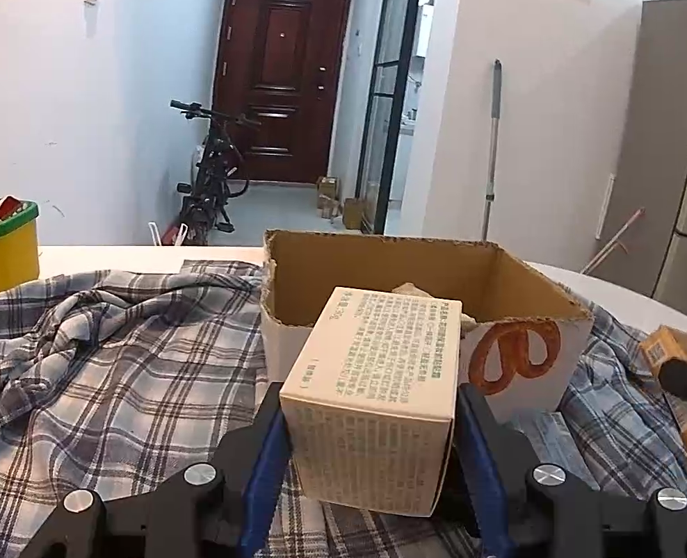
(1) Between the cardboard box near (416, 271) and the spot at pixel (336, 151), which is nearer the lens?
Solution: the cardboard box near (416, 271)
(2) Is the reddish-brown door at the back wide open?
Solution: No, it is closed.
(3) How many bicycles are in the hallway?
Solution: One bicycle.
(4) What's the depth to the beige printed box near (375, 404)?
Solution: 9.7 cm
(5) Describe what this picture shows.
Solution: A gripper holds a small beige printed box in front of an open cardboard box on a table covered with plaid cloth, with a dark bike and a reddish-brown door in the background.
